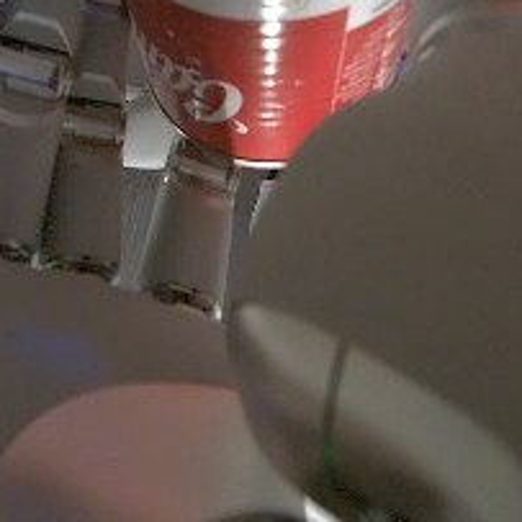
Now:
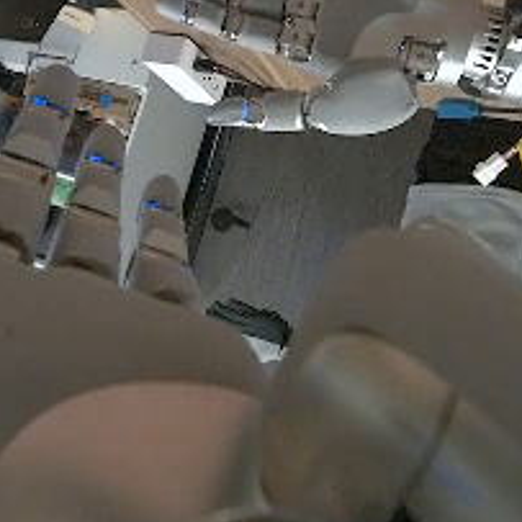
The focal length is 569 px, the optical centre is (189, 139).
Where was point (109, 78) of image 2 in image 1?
out of view
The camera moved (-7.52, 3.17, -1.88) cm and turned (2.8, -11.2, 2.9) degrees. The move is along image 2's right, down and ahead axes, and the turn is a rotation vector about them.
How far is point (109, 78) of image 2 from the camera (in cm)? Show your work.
In image 1: out of view, so can't triangulate
Depth by eye ≈ 185.5 cm
